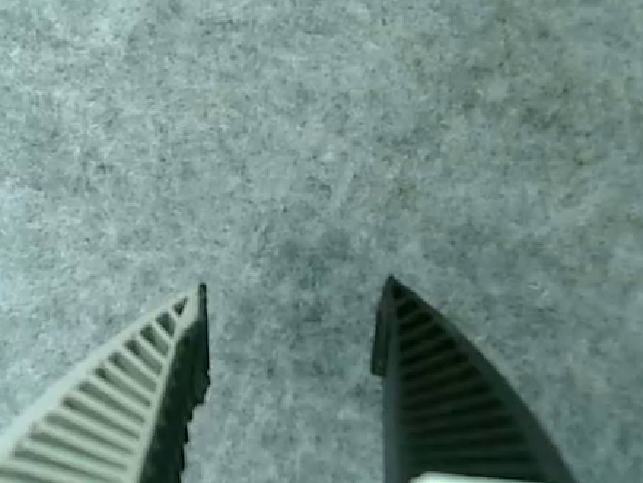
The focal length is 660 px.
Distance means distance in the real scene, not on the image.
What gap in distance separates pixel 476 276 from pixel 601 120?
0.169 ft

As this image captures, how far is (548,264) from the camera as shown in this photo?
0.167 meters

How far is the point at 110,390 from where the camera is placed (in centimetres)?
10.0

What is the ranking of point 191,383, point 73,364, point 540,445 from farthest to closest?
point 73,364 → point 191,383 → point 540,445

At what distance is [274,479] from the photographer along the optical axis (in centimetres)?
15.8

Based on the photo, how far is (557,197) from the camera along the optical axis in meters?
0.169

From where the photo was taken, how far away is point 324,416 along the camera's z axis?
160mm

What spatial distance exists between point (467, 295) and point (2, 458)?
0.112m

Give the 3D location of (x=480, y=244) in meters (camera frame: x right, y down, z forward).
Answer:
(0.039, 0.001, 0.166)

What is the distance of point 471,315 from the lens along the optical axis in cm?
16.5

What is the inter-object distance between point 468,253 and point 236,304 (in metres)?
0.059

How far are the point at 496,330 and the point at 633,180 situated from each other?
0.052m

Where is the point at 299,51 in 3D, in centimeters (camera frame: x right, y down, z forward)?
(-0.6, -4.8, 16.5)

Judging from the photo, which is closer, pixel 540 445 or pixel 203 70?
pixel 540 445

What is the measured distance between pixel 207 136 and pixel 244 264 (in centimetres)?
3.3

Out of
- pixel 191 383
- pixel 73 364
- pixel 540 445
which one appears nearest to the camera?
pixel 540 445

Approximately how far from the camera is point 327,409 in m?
0.161

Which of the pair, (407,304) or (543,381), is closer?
(407,304)

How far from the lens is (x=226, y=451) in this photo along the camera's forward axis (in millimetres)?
158

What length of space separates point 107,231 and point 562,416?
0.119 meters

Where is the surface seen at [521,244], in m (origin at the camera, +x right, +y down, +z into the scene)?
(0.049, 0.001, 0.167)

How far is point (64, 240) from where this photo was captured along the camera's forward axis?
15.8 centimetres

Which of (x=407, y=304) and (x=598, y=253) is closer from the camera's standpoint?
(x=407, y=304)
